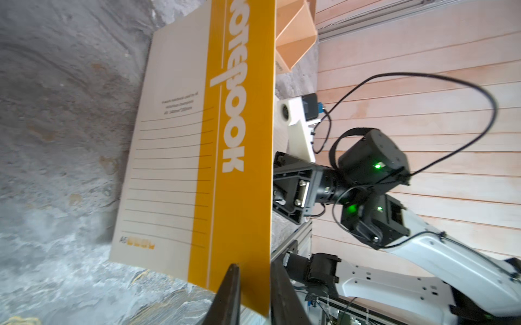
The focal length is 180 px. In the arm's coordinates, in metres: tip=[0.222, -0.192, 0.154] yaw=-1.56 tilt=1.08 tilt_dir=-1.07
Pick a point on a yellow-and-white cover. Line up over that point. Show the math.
Yellow-and-white cover: at (194, 222)
Where the gripper would land: (125, 221)
Error right in the picture ≈ -0.004 m
Error up in the picture ≈ 0.017 m
Picture right, in the arm's axes = (cos(yaw), sin(yaw)) = (cos(-1.56), sin(-1.56)) = (0.011, -1.000)
Picture up, in the arm's axes = (-sin(yaw), cos(yaw)) = (1.000, 0.011)
Move = error right * picture right + error up * picture up = -0.004 * (0.011, -1.000) + 0.017 * (1.000, 0.011) = (0.017, 0.004) m
Goal = tip + move = (0.222, -0.192) + (0.017, 0.004) = (0.239, -0.188) m
Distance to move = sqrt(0.017^2 + 0.004^2) = 0.017 m
Lined up before moving (within 0.02 m)? 0.017 < 0.02, so yes
